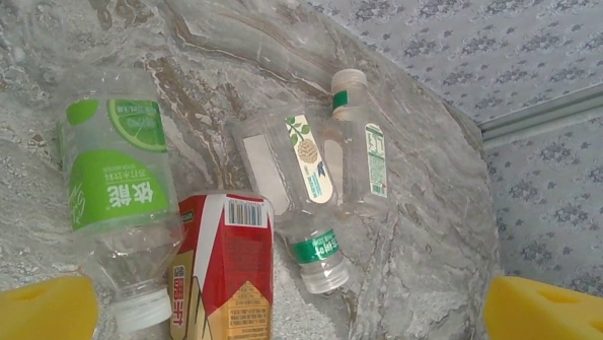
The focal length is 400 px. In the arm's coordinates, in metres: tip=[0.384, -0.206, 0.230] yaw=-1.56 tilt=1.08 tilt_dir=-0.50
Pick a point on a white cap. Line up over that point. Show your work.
White cap: at (140, 312)
Going straight down, the gripper lands at: (55, 317)
Gap right in the image: about 0.035 m
Gap up in the image: about 0.004 m
Image right, in the arm's axes = (cos(yaw), sin(yaw)) = (cos(-1.56), sin(-1.56)) = (0.011, -1.000)
Image up, in the arm's axes = (-sin(yaw), cos(yaw)) = (1.000, 0.011)
Move = gap right * image right + gap up * image up = 0.035 * (0.011, -1.000) + 0.004 * (1.000, 0.011) = (0.004, -0.035) m
New position = tip + move = (0.384, -0.206) + (0.004, -0.035) = (0.388, -0.241) m
Length of the move = sqrt(0.004^2 + (-0.035)^2) = 0.035 m
Lined up before moving (within 0.02 m)? 0.035 >= 0.02, so no
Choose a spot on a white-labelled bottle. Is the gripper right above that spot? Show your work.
White-labelled bottle: at (354, 131)
Going straight down, the gripper lands at: (55, 317)
Gap right in the image: about 0.229 m
Gap up in the image: about 0.182 m
Image right, in the arm's axes = (cos(yaw), sin(yaw)) = (cos(-1.56), sin(-1.56)) = (0.011, -1.000)
Image up, in the arm's axes = (-sin(yaw), cos(yaw)) = (1.000, 0.011)
Move = gap right * image right + gap up * image up = 0.229 * (0.011, -1.000) + 0.182 * (1.000, 0.011) = (0.185, -0.227) m
New position = tip + move = (0.384, -0.206) + (0.185, -0.227) = (0.569, -0.433) m
Length of the move = sqrt(0.185^2 + (-0.227)^2) = 0.293 m
Lined up (within 0.02 m)? 0.293 >= 0.02, so no
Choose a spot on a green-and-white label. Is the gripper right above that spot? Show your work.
Green-and-white label: at (376, 156)
Going straight down, the gripper lands at: (55, 317)
Gap right in the image: about 0.249 m
Gap up in the image: about 0.155 m
Image right, in the arm's axes = (cos(yaw), sin(yaw)) = (cos(-1.56), sin(-1.56)) = (0.011, -1.000)
Image up, in the arm's axes = (-sin(yaw), cos(yaw)) = (1.000, 0.011)
Move = gap right * image right + gap up * image up = 0.249 * (0.011, -1.000) + 0.155 * (1.000, 0.011) = (0.158, -0.247) m
New position = tip + move = (0.384, -0.206) + (0.158, -0.247) = (0.542, -0.453) m
Length of the move = sqrt(0.158^2 + (-0.247)^2) = 0.293 m
Lined up (within 0.02 m)? 0.293 >= 0.02, so no
